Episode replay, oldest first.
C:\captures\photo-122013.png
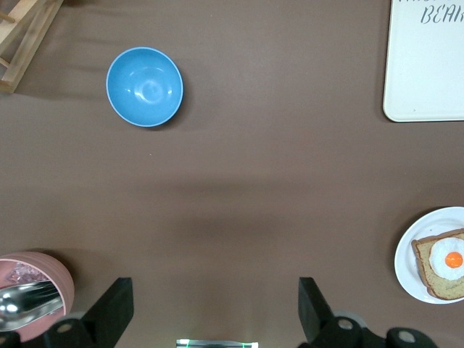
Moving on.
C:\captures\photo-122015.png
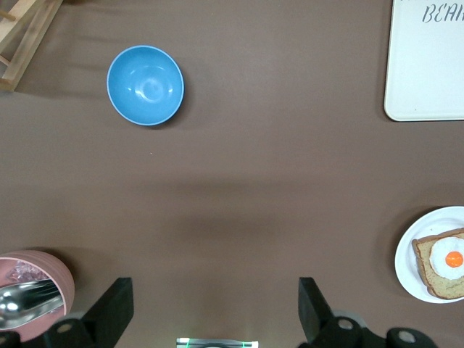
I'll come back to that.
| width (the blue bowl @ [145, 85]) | 5.4 in |
